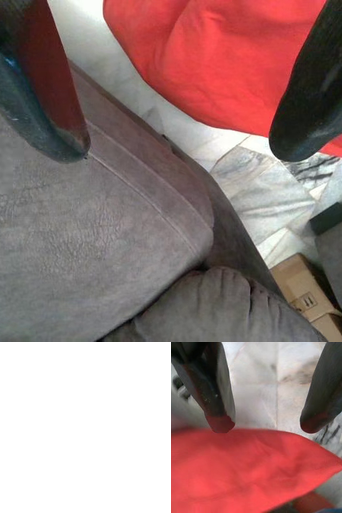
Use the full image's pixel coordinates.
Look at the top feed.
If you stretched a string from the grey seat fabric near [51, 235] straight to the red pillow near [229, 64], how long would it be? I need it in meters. ~0.255 meters
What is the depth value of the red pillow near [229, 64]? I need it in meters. It's 0.311 meters away.
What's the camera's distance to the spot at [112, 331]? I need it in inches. 15.2 inches from the camera.
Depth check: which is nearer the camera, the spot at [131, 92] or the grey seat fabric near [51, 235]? That would be the grey seat fabric near [51, 235].
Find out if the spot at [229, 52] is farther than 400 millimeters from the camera Nope.
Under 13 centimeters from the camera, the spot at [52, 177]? Nope.
